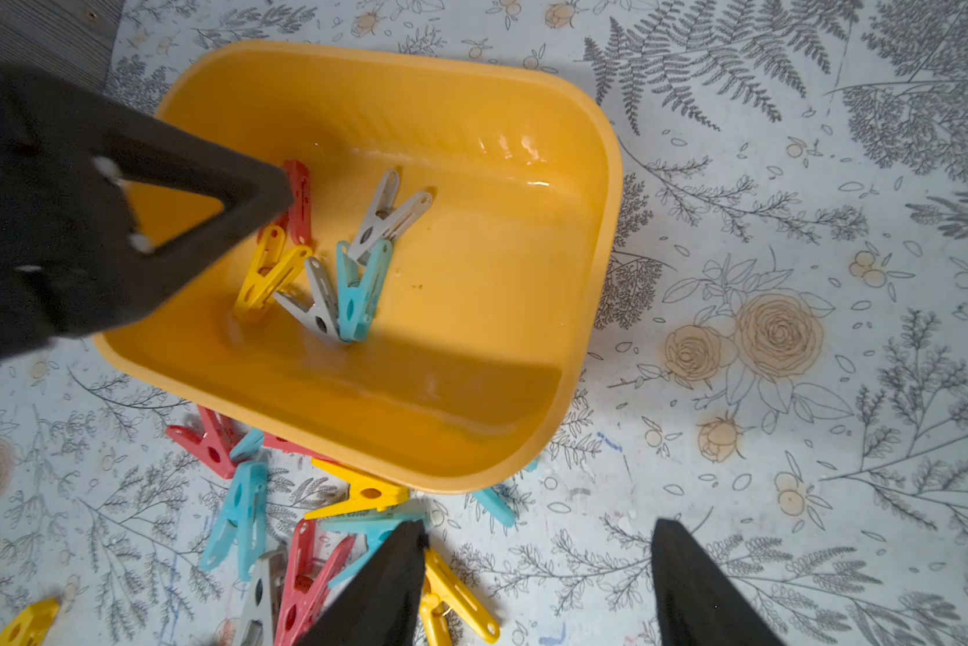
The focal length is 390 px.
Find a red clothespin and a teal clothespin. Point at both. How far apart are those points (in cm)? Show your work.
Red clothespin: pixel (305, 591), depth ~ 20.0 cm
Teal clothespin: pixel (239, 521), depth ~ 21.3 cm
Offset in the image plane ~ 5.2 cm
Depth offset = 21.3 - 20.0 = 1.3 cm
Total distance = sqrt(offset in the image plane**2 + depth offset**2) = sqrt(5.2**2 + 1.3**2) = 5.4 cm
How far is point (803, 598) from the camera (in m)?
0.171
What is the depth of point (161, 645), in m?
0.219
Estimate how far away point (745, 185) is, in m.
0.209
